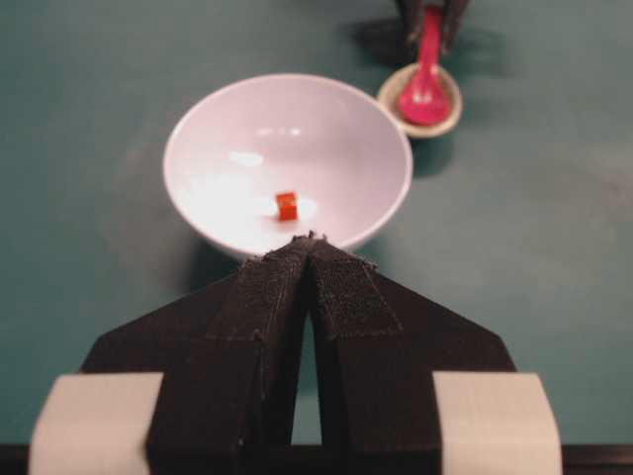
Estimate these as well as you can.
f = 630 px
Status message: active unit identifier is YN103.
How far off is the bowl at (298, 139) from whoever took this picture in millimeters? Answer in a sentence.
The range from the camera to the bowl at (298, 139) is 391 mm.

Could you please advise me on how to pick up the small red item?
Please grip it gently by its opposite sides, taking care not to knock the surrounding walls.

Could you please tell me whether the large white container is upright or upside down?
Upright

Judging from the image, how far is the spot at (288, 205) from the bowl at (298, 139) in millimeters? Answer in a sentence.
The Euclidean distance from the spot at (288, 205) to the bowl at (298, 139) measures 54 mm.

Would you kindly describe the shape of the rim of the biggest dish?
Round

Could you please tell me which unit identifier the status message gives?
The status message gives the unit identifier as YN103.

